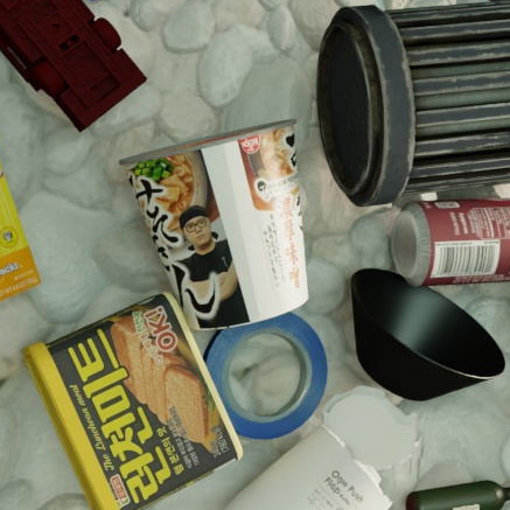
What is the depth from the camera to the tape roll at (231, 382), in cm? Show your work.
Edge pixels: (213, 383), (326, 354)
Actual size across the line of sight ≈ 8.3 cm
Size in pixels = √((326 - 213)² + (383 - 354)²) = 117 px
Focal length ≈ 1070 px
Distance from the camera = focal length · actual size / size in pixels = 1070 · 8.3 / 117 = 75.9 cm
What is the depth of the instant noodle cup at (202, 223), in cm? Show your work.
Edge pixels: (206, 137), (251, 322)
Actual size across the line of sight ≈ 13.0 cm
Size in pixels = √((251 - 206)² + (322 - 137)²) = 190 px
Distance from the camera = focal length · actual size / size in pixels = 1070 · 13.0 / 190 = 73.2 cm
